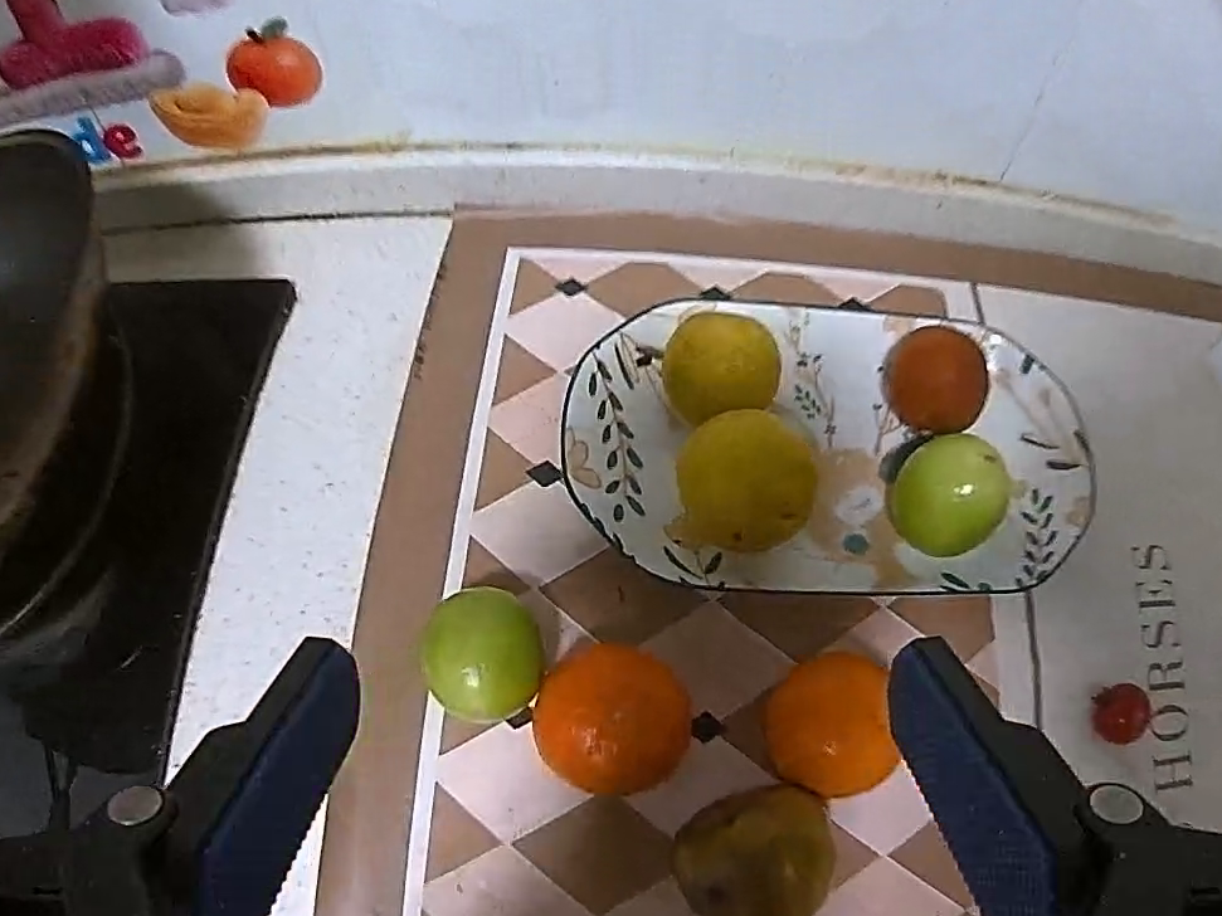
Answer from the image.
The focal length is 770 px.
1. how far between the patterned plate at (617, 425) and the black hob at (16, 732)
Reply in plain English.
Straight-line distance, the patterned plate at (617, 425) to the black hob at (16, 732): 37.3 centimetres.
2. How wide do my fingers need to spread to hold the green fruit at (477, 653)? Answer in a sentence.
The green fruit at (477, 653) is roughly 4.9 centimetres across.
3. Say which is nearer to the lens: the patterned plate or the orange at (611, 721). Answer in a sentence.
In the comparison between the patterned plate and the orange at (611, 721), the closer to the camera is the orange.
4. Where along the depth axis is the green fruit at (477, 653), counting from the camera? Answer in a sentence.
Looking through the camera, the green fruit at (477, 653) is about 28.7 centimetres away.
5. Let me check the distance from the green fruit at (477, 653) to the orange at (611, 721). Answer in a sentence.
The distance separating the green fruit at (477, 653) and the orange at (611, 721) is roughly 5.8 centimetres.
